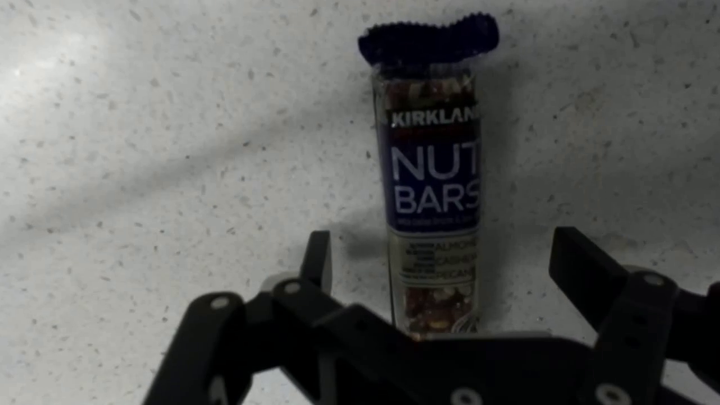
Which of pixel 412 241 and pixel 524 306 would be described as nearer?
pixel 412 241

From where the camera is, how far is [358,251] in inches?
6.56

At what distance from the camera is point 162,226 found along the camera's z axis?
0.535ft

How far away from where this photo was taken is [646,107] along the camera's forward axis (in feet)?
0.472

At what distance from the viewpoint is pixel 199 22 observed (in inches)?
5.31

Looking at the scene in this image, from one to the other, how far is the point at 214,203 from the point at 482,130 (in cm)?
10.5

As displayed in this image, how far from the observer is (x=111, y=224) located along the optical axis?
0.163m

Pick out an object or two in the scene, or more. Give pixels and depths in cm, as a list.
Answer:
- Kirkland nut bar (433, 186): 13.8 cm
- speckled white countertop (169, 141): 15.0 cm

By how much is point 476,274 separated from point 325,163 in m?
0.070

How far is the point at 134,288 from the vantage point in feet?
0.573

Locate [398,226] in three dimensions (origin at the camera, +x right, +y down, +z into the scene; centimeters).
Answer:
(1.3, 0.8, 14.7)

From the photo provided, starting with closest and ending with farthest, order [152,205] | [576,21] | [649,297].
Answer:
[649,297], [576,21], [152,205]

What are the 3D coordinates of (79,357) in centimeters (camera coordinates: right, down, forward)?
(-13.0, 7.1, 18.9)

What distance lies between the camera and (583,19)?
0.134 m

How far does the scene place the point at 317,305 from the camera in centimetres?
10.7

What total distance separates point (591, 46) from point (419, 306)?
0.354 ft

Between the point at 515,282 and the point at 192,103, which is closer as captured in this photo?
the point at 192,103

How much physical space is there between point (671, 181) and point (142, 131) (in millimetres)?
196
